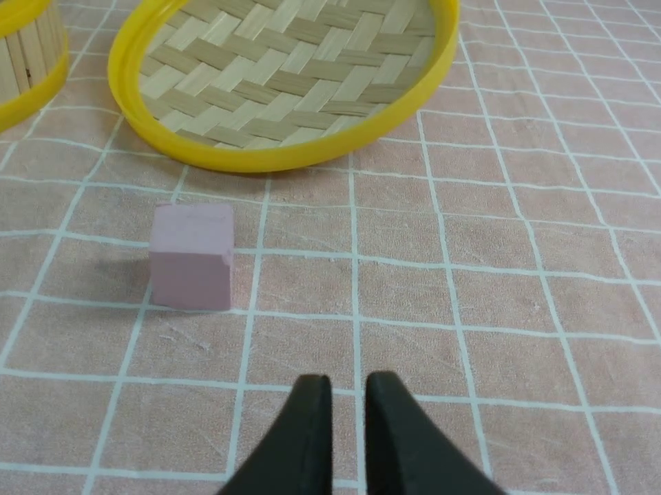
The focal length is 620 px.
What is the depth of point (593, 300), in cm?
30.8
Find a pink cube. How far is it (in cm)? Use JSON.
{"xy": [193, 227], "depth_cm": 27.1}
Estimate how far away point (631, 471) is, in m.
0.240
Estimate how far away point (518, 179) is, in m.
0.379
